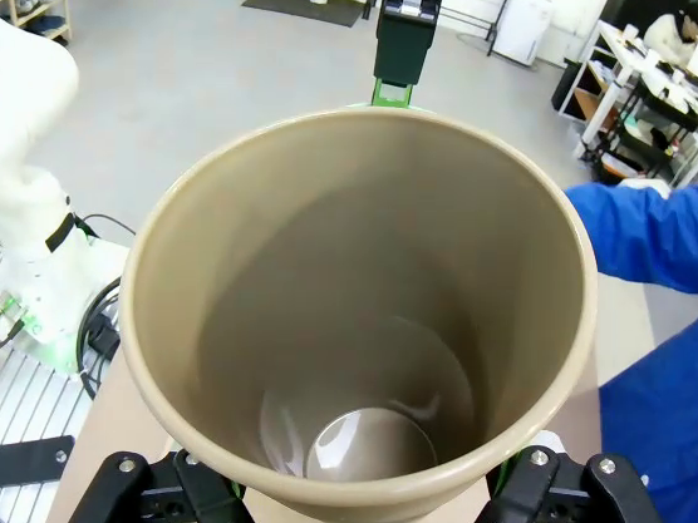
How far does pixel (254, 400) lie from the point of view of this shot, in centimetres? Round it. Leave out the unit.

14

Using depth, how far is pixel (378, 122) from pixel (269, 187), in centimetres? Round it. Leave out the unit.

3

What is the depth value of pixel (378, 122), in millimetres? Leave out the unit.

115

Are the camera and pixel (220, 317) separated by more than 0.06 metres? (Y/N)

Y.

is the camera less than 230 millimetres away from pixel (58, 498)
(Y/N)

N.

